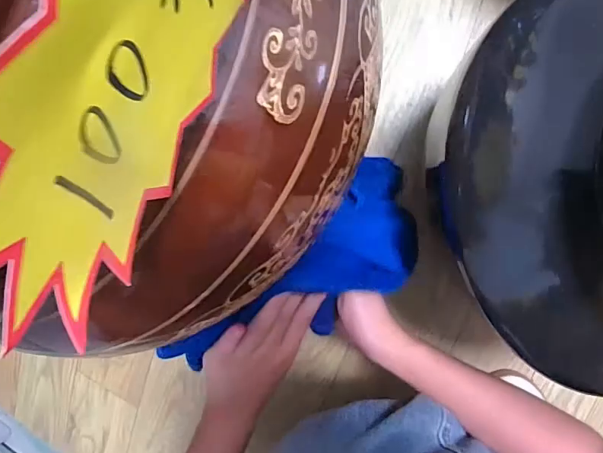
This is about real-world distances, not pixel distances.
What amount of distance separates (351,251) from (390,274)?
3.9 centimetres

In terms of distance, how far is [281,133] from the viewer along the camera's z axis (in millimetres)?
206

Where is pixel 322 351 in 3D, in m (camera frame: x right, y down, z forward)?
(0.025, 0.156, 0.570)

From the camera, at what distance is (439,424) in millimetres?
336

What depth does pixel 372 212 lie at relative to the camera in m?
0.35

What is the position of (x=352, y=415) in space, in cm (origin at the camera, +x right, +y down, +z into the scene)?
(3.6, 13.9, 32.4)

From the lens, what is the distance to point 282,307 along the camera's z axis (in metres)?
0.34

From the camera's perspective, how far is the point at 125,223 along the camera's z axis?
139 millimetres

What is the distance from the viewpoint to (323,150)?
0.23 metres

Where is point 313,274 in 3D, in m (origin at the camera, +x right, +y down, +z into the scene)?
(0.008, 0.034, 0.333)

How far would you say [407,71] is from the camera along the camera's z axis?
52.4cm

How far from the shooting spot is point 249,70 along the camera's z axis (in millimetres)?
181

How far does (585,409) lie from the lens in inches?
20.40
